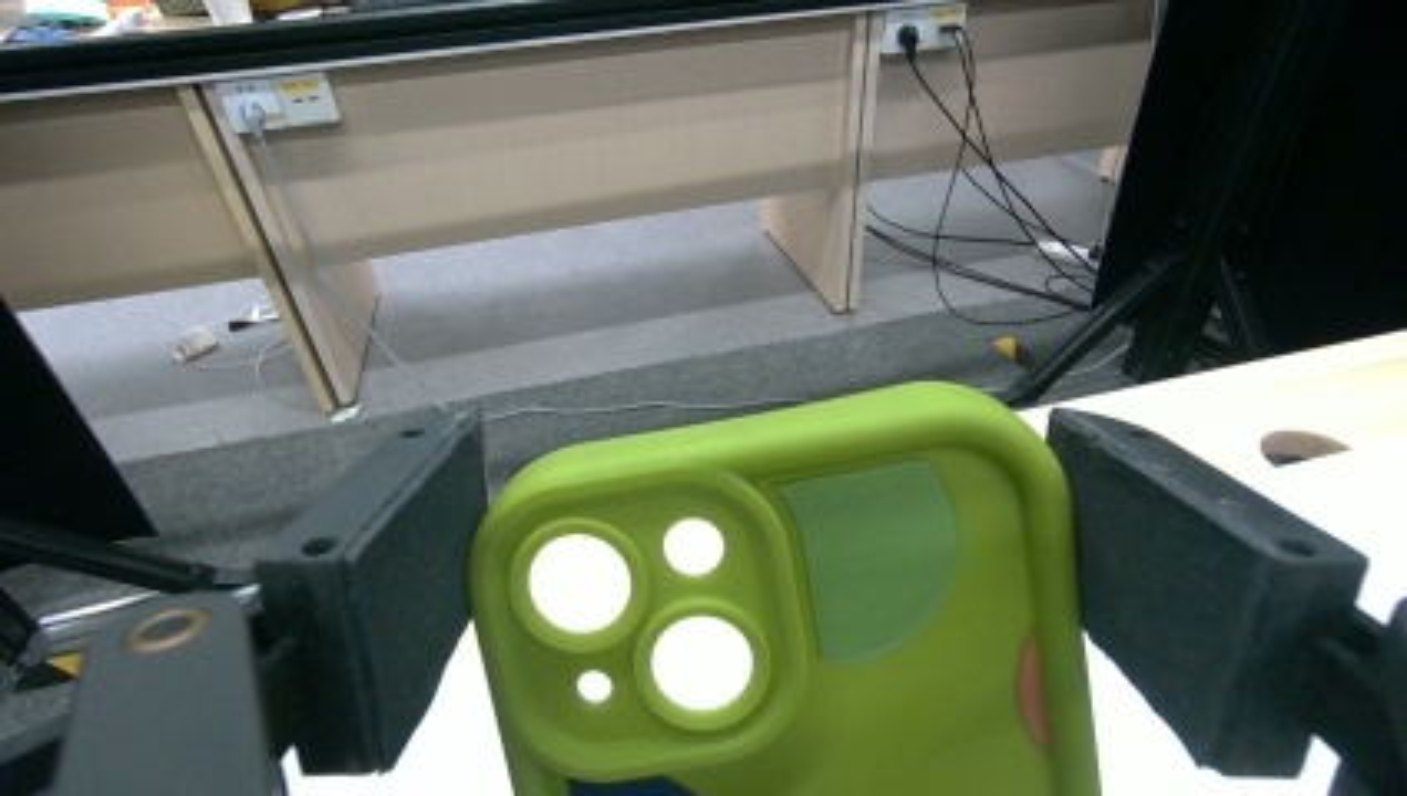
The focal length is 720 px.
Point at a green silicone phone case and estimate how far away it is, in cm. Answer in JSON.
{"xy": [867, 509], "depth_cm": 8.8}
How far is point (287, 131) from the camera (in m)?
1.295
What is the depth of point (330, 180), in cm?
136.7
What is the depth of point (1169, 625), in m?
0.077
